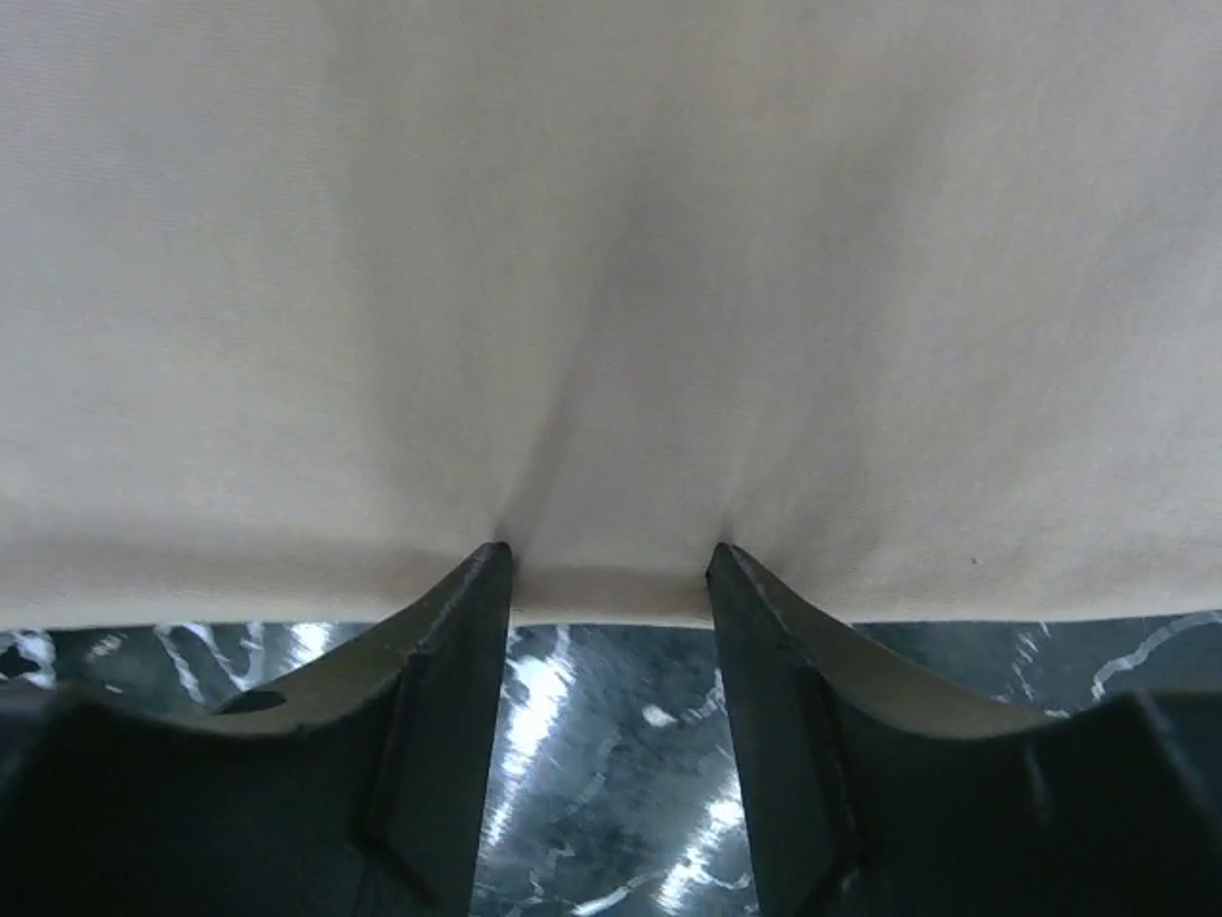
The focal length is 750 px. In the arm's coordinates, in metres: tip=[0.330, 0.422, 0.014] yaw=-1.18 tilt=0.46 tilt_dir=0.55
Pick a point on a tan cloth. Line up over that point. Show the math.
Tan cloth: at (384, 285)
Where the gripper would land: (610, 561)
Gap right in the image ≈ -0.037 m
Gap up in the image ≈ 0.055 m
Image right, in the arm's axes = (cos(yaw), sin(yaw)) = (cos(-1.18), sin(-1.18)) = (0.381, -0.925)
Image up, in the arm's axes = (-sin(yaw), cos(yaw)) = (0.925, 0.381)
Move = gap right · image right + gap up · image up = -0.037 · (0.381, -0.925) + 0.055 · (0.925, 0.381) = (0.037, 0.055) m
Goal = tip + move = (0.330, 0.422) + (0.037, 0.055) = (0.367, 0.477) m
Distance to move = √(0.037² + 0.055²) = 0.066 m
Already lined up (within 0.02 m)? 0.066 ≥ 0.02, so no
